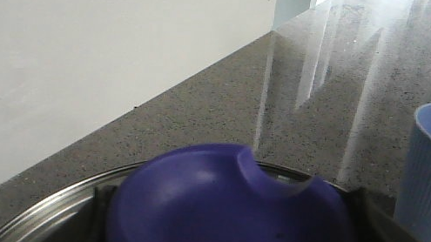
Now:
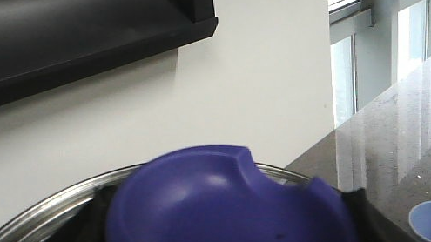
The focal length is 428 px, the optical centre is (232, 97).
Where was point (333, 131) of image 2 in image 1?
[271, 32]
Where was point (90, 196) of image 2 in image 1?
on the gripper
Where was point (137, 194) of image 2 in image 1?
on the gripper
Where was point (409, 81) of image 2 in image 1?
out of view
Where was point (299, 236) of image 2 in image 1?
on the gripper
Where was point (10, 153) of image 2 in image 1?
out of view
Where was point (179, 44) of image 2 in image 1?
out of view
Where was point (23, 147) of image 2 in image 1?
out of view
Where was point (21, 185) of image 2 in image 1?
out of view
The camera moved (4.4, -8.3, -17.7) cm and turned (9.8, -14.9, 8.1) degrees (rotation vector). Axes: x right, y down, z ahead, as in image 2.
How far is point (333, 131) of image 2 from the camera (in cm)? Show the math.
In image 1: (271, 32)
Lens distortion: small
With the camera's turn undone = (271, 32) rotated by (-9.8, 14.9, -8.1) degrees = (382, 91)
Parallax in x = 382 - 333 = 49 px
Pixels from centre = 382 - 232 = 150 px
Depth = (focal length × move right - pixels from centre × move ahead) / parallax = (428 × 4.4 - 150 × (-17.7)) / 49 = (1883.2 - (-2655)) / 49 = 4538.2 / 49 = 92.6 cm
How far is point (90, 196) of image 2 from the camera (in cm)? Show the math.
In image 1: it moves with the camera, so can't triangulate
Depth ≈ 21.1 cm
